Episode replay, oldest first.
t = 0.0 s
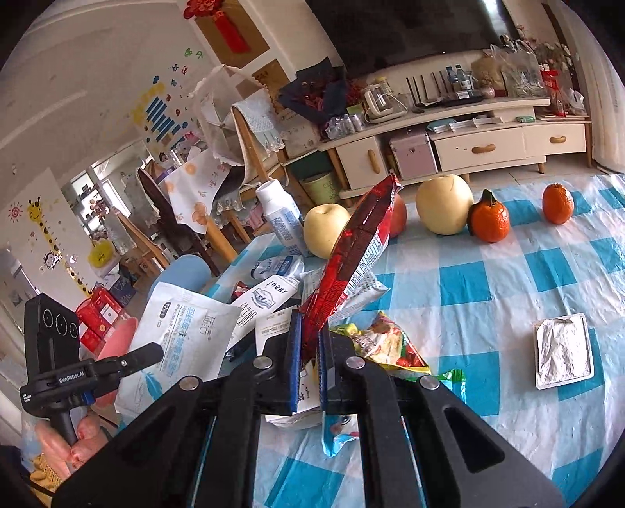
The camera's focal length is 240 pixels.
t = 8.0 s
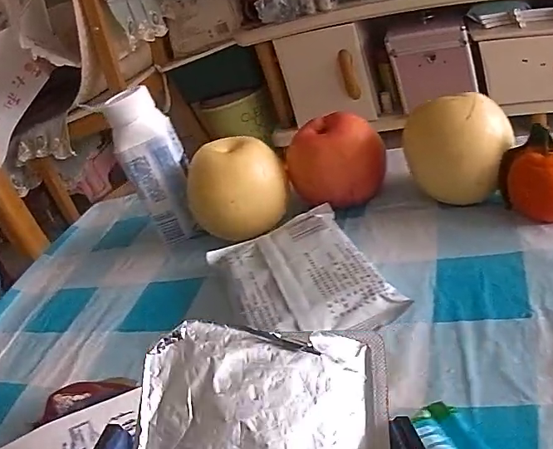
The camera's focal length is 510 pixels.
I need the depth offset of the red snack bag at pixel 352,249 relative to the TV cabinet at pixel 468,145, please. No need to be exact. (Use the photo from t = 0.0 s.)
About -83 centimetres.
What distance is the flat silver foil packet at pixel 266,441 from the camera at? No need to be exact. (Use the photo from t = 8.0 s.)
About 11 centimetres.
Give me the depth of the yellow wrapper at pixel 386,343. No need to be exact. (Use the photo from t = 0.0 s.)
About 16 centimetres.
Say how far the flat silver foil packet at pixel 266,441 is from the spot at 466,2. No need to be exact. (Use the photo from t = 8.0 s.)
About 135 centimetres.
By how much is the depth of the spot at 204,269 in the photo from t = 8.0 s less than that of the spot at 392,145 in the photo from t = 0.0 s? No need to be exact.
72 centimetres.
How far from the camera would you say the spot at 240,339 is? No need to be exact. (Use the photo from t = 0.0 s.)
About 27 centimetres.
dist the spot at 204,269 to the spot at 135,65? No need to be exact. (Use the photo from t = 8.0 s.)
About 131 centimetres.
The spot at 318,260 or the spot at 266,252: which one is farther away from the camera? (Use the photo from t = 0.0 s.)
The spot at 266,252.
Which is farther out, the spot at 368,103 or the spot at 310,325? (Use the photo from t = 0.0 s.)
The spot at 368,103.
